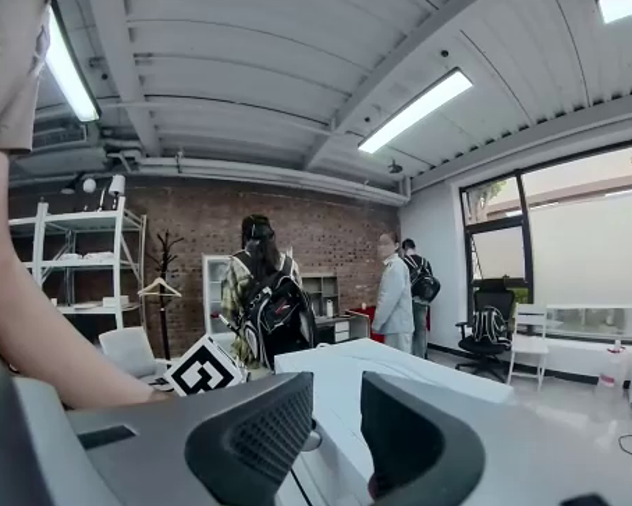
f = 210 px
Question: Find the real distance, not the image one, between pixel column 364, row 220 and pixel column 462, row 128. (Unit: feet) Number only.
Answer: 6.6

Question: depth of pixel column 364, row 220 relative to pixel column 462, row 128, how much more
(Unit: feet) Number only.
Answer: 4.9

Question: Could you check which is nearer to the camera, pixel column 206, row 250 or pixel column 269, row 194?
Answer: pixel column 206, row 250

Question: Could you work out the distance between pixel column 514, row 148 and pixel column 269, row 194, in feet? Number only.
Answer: 10.7

